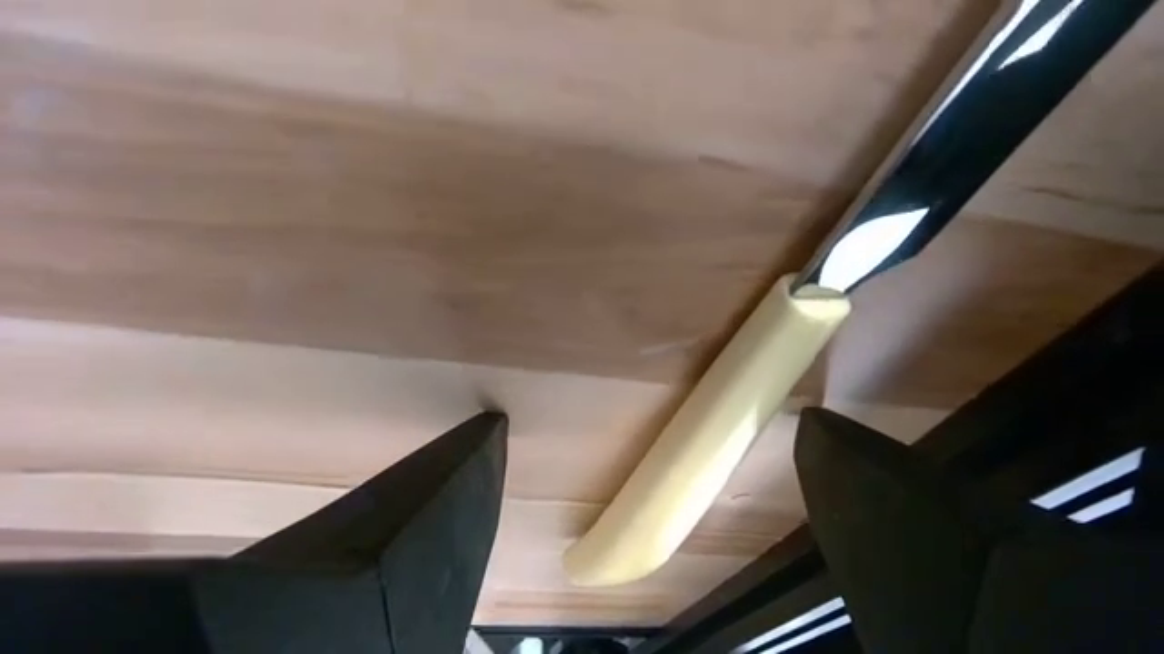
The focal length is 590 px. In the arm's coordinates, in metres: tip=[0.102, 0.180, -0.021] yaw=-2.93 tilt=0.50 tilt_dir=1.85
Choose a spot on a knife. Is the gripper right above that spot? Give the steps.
Knife: pixel (701, 445)
Where the gripper would land: (644, 427)
Error right in the picture ≈ 0.007 m
Error up in the picture ≈ 0.010 m, after correcting for the viewing angle (in raw pixels, the point is below the landing spot)
Picture right, in the arm's axes = (cos(yaw), sin(yaw)) = (cos(-2.93), sin(-2.93)) = (-0.978, -0.210)
Picture up, in the arm's axes = (-sin(yaw), cos(yaw)) = (0.210, -0.978)
Move = error right × picture right + error up × picture up = 0.007 × (-0.978, -0.210) + 0.010 × (0.210, -0.978) = (-0.005, -0.011) m
Goal = tip + move = (0.102, 0.180) + (-0.005, -0.011) = (0.097, 0.169) m
Length of the move = √((-0.005)² + (-0.011)²) = 0.012 m
Lined up (within 0.02 m)? 0.012 < 0.02, so yes
